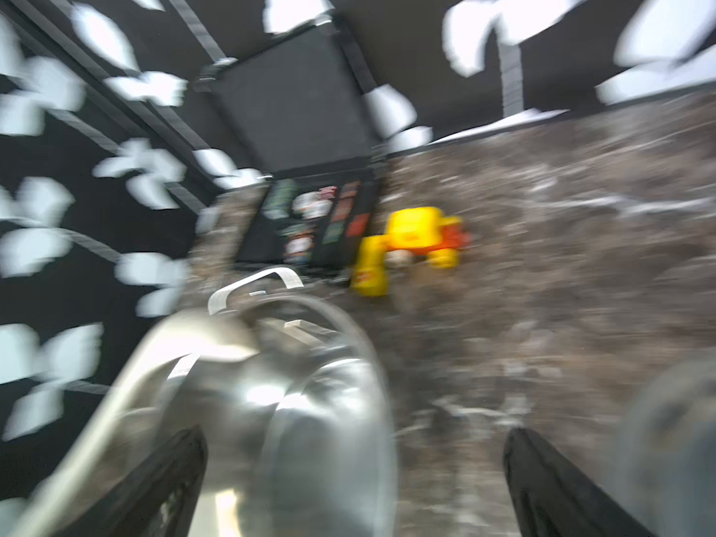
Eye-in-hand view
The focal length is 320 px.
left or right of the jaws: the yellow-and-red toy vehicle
right
